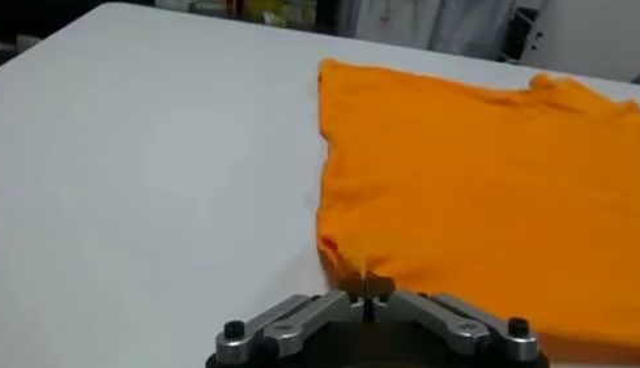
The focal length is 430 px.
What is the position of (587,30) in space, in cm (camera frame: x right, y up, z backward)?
(130.7, 75.0, -200.7)

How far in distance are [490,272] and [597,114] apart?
1.369 feet

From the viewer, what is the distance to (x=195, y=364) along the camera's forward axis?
22.8 cm

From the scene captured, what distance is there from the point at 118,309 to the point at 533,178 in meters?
0.38

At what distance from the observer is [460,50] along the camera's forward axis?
2.06 meters

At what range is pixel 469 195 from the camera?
0.38m

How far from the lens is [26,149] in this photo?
35.4cm

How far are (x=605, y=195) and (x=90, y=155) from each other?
18.73 inches

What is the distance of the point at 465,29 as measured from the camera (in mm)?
2010

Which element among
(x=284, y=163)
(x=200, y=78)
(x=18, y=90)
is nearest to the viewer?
(x=284, y=163)

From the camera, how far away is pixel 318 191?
1.184ft

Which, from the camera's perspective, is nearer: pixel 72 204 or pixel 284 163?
pixel 72 204

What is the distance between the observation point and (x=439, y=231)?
33.4 cm

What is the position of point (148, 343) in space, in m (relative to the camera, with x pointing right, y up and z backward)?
(-0.092, -0.085, -0.234)

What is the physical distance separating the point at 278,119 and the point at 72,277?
0.25m

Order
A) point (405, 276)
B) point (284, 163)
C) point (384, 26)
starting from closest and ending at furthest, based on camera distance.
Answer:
point (405, 276) → point (284, 163) → point (384, 26)

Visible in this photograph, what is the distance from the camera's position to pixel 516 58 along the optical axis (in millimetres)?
1819

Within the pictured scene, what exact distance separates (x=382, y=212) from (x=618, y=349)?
0.18m

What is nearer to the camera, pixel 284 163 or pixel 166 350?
pixel 166 350

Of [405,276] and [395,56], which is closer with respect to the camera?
[405,276]

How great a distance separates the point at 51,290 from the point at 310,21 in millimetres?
1768

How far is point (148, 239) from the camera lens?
29.4 centimetres

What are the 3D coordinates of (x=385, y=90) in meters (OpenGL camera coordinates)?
(0.084, 0.119, -0.542)
